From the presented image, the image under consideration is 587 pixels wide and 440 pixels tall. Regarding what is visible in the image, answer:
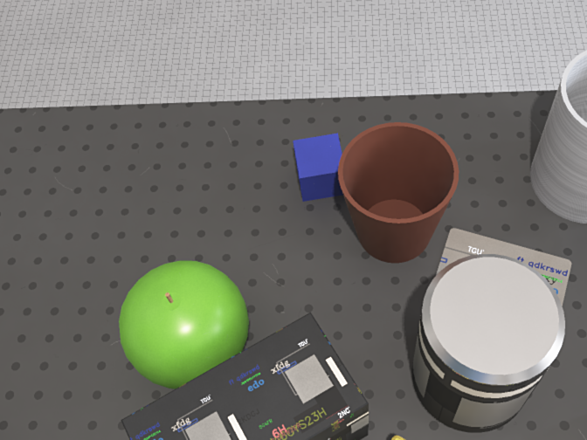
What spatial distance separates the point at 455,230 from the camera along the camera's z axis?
1.767 feet

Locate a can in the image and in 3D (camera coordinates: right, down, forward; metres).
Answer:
[485, 340], at (0.099, 0.062, 0.384)

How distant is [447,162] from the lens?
0.483m

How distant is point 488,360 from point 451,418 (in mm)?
86

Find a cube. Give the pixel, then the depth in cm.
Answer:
(318, 166), 53.7 cm

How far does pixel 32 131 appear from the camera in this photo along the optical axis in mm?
617

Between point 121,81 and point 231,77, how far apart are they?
8.52 inches

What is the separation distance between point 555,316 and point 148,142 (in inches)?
13.76

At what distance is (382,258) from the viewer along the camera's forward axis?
527 millimetres

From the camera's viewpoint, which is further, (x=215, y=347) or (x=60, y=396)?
(x=60, y=396)

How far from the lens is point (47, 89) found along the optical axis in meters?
1.467

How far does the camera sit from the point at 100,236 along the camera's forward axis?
1.846ft

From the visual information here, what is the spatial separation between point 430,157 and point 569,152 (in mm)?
89

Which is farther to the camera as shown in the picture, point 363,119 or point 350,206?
point 363,119

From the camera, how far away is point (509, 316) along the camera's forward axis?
0.390 metres

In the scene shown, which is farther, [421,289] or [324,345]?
[421,289]

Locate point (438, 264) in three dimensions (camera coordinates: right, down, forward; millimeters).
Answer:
(103, 32, 528)

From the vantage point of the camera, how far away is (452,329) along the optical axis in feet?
1.276

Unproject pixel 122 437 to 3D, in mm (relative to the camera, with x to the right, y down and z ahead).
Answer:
(-111, 142, 487)

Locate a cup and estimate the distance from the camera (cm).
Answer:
[397, 188], 54.1 cm
